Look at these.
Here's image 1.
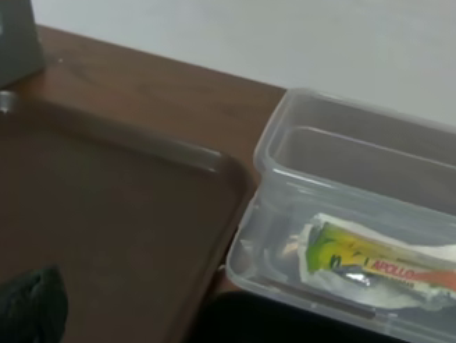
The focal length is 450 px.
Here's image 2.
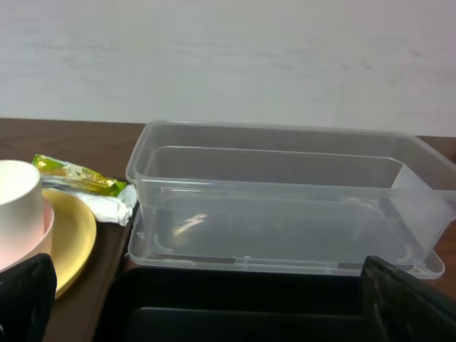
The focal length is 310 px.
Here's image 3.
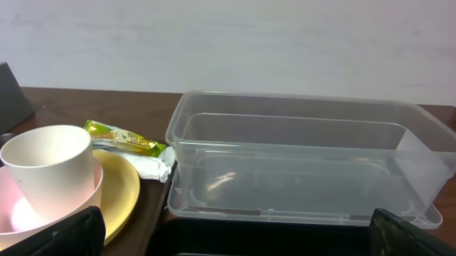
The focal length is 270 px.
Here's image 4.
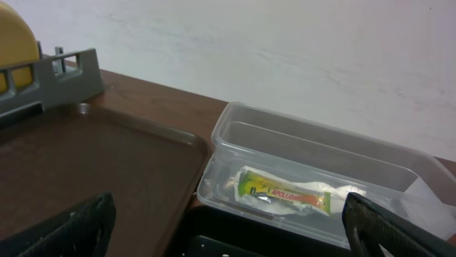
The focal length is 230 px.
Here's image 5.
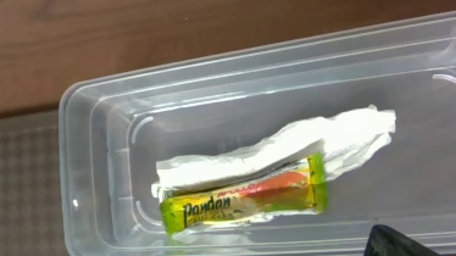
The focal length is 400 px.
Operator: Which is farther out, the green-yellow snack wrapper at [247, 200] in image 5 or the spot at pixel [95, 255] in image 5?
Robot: the green-yellow snack wrapper at [247, 200] in image 5
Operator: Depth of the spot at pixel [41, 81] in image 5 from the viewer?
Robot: 15.8 inches
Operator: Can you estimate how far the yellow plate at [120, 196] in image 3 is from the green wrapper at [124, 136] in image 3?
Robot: 4.4 inches
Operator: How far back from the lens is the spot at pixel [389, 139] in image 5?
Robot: 12.5 inches
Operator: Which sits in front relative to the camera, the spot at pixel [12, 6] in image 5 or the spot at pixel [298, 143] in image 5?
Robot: the spot at pixel [298, 143] in image 5
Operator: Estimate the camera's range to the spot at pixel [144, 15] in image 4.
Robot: 22.5 inches
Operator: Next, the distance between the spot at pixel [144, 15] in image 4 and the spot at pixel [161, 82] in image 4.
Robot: 6.7 inches
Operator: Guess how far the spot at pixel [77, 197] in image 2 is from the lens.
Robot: 13.7 inches
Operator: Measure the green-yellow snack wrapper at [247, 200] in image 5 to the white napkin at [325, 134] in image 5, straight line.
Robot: 3.2 inches
